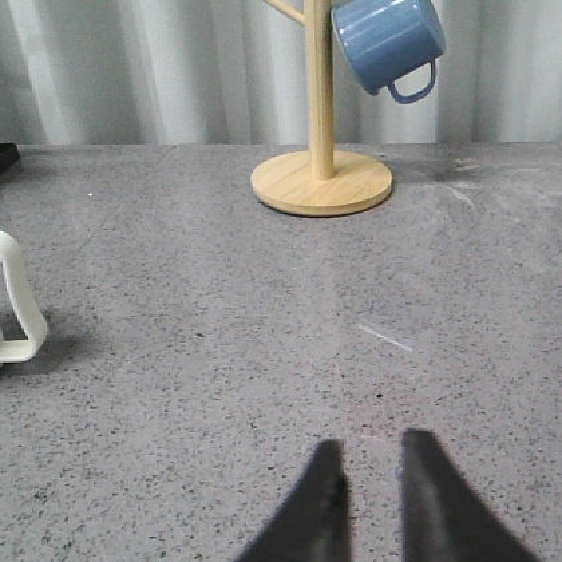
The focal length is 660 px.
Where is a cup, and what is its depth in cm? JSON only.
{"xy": [390, 39], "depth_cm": 49.1}
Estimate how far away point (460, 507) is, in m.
0.086
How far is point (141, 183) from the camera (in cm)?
61.7
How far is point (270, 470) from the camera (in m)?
0.312
